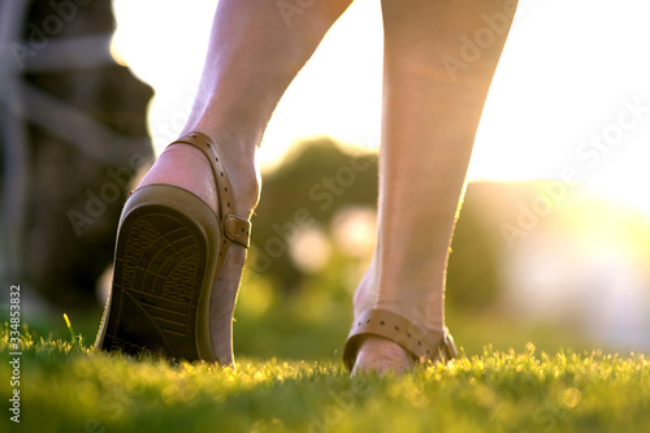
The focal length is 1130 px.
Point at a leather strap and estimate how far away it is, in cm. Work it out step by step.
Pixel: (224, 189)
Edge pixels: (195, 131), (247, 247)
Span in the image = √((247 - 195)² + (247 - 131)²) = 127 px
Real span ≈ 9.9 cm
Distance = focal length · real span / span in the image = 1130 · 9.9 / 127 = 88.1 cm
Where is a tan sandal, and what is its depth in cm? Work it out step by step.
Pixel: (170, 268)
Edge pixels: (147, 351), (207, 138)
Span in the image = √((207 - 147)² + (351 - 138)²) = 221 px
Real span ≈ 16.7 cm
Distance = focal length · real span / span in the image = 1130 · 16.7 / 221 = 85.4 cm
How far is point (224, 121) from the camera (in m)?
0.893
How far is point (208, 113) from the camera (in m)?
0.895
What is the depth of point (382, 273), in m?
0.923
